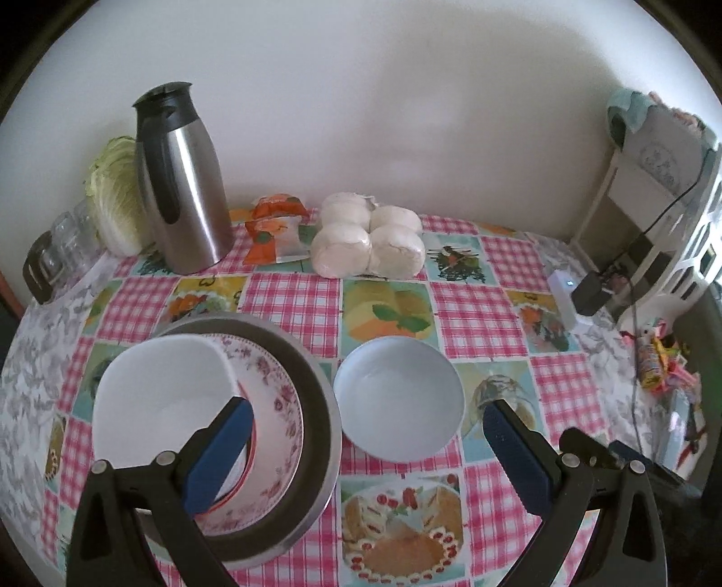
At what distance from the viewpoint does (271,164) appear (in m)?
0.423

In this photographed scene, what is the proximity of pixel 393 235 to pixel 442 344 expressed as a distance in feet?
0.471

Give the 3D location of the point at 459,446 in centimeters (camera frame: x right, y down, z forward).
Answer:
(9.4, 13.0, 24.7)

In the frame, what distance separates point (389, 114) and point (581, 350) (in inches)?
19.34

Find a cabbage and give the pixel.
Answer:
(115, 197)

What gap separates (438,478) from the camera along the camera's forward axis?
0.743 ft

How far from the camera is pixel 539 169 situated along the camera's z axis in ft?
1.413

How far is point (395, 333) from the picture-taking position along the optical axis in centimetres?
32.2

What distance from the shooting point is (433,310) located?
1.139 feet

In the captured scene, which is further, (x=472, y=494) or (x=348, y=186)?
(x=348, y=186)

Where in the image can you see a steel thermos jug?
[183, 181]

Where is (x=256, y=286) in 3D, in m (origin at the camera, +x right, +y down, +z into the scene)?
(-0.144, -0.041, 0.343)

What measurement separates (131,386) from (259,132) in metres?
0.437

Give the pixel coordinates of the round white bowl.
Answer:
[399, 399]

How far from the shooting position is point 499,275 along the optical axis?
410mm

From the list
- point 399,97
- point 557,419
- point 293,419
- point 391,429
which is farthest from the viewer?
point 399,97

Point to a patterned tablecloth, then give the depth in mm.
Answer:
[474,310], 354 mm

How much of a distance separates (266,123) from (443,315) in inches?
16.64

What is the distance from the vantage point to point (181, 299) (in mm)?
319

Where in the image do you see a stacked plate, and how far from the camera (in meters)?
[275,397], 0.223 meters

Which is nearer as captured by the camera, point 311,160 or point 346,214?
point 346,214

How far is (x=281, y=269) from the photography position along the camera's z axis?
14.40 inches
